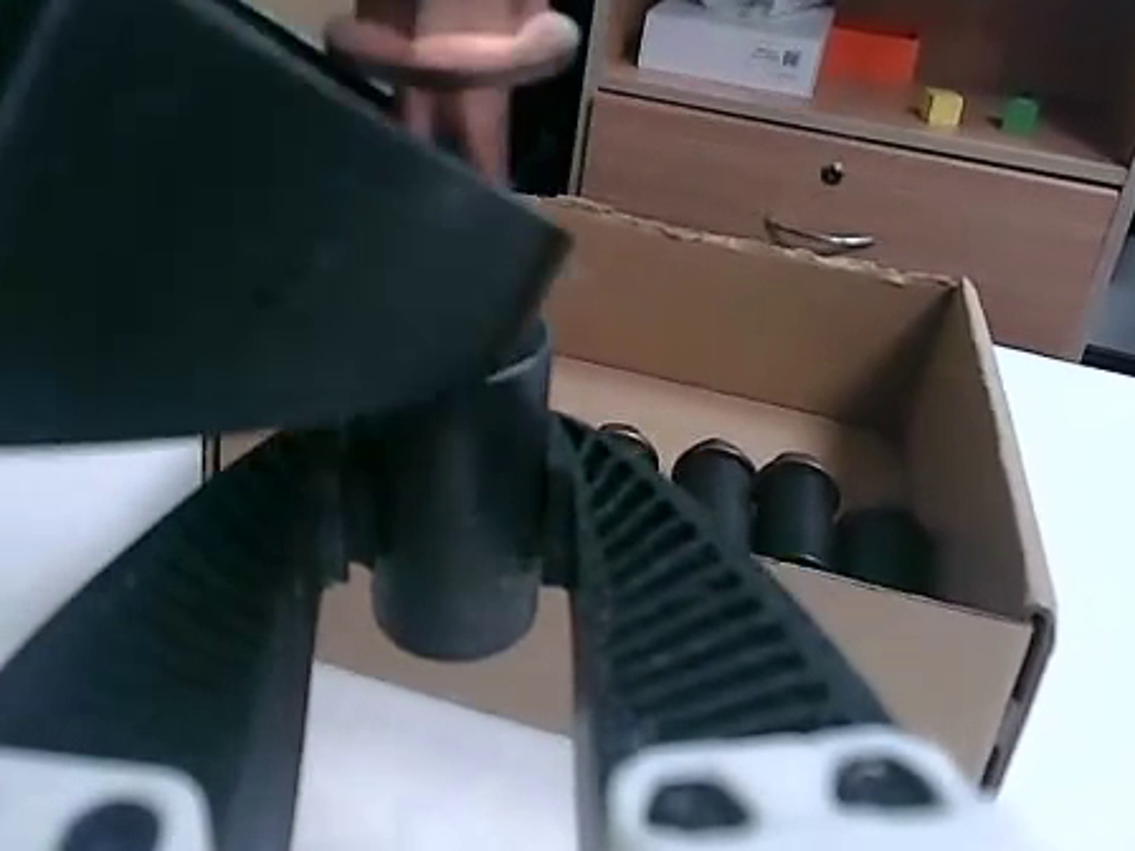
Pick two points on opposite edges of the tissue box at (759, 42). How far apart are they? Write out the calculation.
Actual size ≈ 16.0 cm
Opposite edges: (647, 22), (821, 53)
Apparent size = √((821 - 647)² + (53 - 22)²) = 177 px
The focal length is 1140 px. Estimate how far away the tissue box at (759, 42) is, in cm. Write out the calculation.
Depth = focal length · actual size / apparent size = 1140 · 16.0 / 177 = 103.1 cm
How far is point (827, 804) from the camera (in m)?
0.075
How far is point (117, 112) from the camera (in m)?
0.064
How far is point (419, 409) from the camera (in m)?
0.116
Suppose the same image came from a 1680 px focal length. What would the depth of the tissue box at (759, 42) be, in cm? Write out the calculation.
Depth = focal length · actual size / apparent size = 1680 · 16.0 / 177 = 151.9 cm
